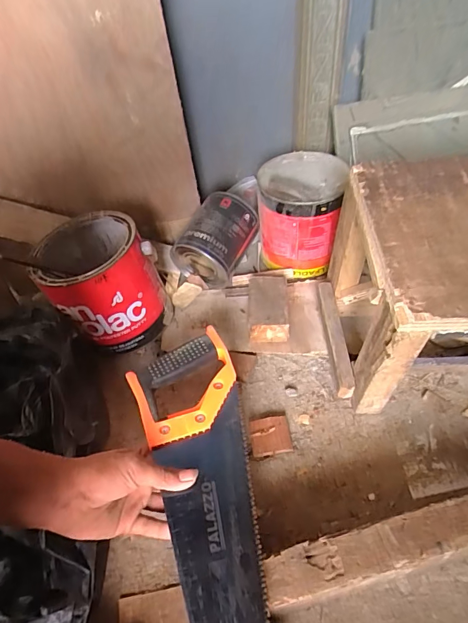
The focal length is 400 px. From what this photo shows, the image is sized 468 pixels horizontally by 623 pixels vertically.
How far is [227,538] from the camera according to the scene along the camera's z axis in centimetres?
35.2

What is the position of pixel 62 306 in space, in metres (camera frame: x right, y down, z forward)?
(-0.228, -0.007, 0.527)

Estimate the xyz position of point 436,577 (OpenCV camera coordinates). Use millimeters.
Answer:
(195, 257, 382)

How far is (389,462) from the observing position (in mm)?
465

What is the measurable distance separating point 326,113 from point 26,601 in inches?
31.44

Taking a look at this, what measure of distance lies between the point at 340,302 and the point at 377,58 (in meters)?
0.452

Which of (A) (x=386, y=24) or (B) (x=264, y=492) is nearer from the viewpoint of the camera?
(B) (x=264, y=492)

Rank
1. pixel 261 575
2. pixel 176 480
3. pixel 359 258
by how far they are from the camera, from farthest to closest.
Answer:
1. pixel 359 258
2. pixel 176 480
3. pixel 261 575

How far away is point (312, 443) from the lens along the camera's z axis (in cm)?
49.2

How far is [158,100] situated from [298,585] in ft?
2.105

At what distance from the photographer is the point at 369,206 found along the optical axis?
1.364ft

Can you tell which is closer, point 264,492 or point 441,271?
point 441,271

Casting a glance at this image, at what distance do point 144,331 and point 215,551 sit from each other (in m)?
0.323

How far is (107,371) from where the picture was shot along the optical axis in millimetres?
585

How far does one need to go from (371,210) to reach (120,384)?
1.337 feet

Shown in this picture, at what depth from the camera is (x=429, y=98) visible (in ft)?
2.283

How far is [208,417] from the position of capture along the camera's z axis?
422mm

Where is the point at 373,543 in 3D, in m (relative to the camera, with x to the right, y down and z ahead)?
(0.123, 0.206, 0.352)

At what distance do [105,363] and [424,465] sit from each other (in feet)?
1.449

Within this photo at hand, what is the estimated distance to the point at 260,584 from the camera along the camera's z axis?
328 millimetres

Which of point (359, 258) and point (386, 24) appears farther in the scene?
point (386, 24)

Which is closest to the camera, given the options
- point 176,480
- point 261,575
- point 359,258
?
point 261,575

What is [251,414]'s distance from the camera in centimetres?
53.1
